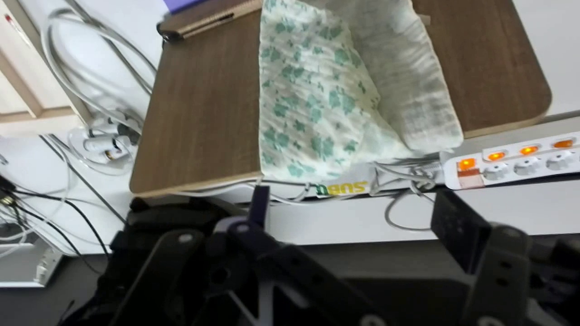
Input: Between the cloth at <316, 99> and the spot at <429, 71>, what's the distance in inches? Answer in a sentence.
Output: The segment joining the cloth at <316, 99> and the spot at <429, 71> has a length of 4 inches.
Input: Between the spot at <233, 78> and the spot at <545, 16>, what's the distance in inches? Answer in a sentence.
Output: The segment joining the spot at <233, 78> and the spot at <545, 16> has a length of 15 inches.
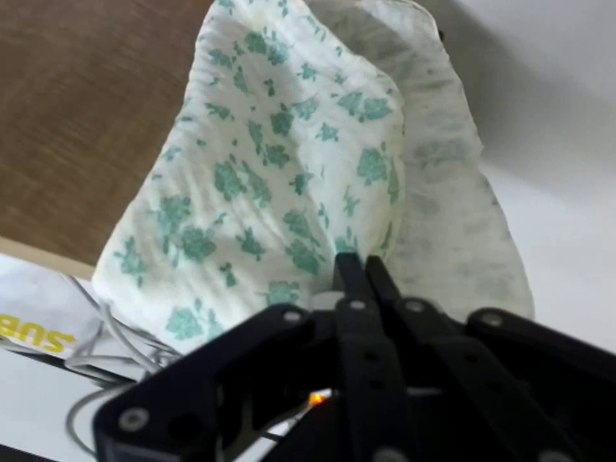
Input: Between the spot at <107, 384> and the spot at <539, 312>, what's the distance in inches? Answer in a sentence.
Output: The segment joining the spot at <107, 384> and the spot at <539, 312> has a length of 18 inches.
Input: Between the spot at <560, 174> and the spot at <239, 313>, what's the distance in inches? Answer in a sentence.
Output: The segment joining the spot at <560, 174> and the spot at <239, 313> has a length of 14 inches.
